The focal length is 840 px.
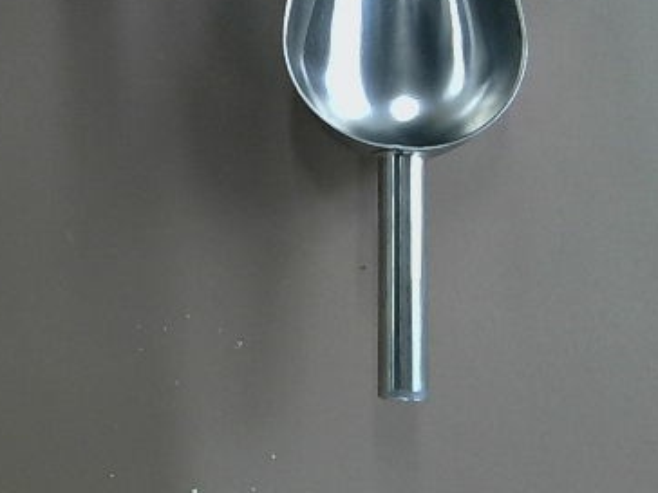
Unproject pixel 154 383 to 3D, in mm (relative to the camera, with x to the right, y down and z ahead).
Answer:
(-76, 60, 366)

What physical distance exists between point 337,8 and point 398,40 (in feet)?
0.096

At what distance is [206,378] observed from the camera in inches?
14.50

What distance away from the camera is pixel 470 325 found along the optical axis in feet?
1.240

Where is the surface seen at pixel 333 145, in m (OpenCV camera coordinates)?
(0.002, -0.045, 0.374)

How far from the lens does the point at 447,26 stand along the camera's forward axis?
35.1cm

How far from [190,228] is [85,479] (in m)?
0.118

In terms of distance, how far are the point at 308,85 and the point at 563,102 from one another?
12.2cm

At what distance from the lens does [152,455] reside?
0.366m

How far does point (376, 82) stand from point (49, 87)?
14.6 centimetres

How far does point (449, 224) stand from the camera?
1.238 feet

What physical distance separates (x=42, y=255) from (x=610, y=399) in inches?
10.04

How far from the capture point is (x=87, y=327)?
36.4cm

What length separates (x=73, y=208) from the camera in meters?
0.363

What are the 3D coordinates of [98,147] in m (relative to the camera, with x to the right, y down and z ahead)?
(-0.103, -0.044, 0.365)

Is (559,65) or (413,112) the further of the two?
(559,65)

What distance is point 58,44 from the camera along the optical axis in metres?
0.363

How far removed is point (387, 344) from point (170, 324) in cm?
10.1

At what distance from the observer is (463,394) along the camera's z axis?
377mm

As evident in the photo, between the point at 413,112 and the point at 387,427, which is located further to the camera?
the point at 387,427

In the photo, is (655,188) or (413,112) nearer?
(413,112)
